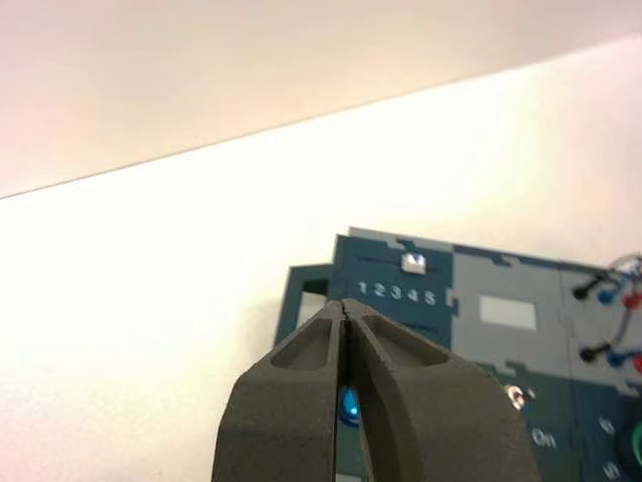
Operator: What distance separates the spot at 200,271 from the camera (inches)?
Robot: 18.7 inches
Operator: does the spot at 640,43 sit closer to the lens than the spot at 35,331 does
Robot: No
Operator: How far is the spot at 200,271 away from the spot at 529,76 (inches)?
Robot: 21.8 inches
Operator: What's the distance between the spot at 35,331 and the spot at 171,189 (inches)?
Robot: 8.3 inches
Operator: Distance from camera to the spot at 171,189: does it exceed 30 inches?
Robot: No
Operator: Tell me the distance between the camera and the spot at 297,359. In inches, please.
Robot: 3.7 inches
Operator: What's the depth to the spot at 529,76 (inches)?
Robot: 25.7 inches
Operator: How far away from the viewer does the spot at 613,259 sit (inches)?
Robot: 20.1 inches
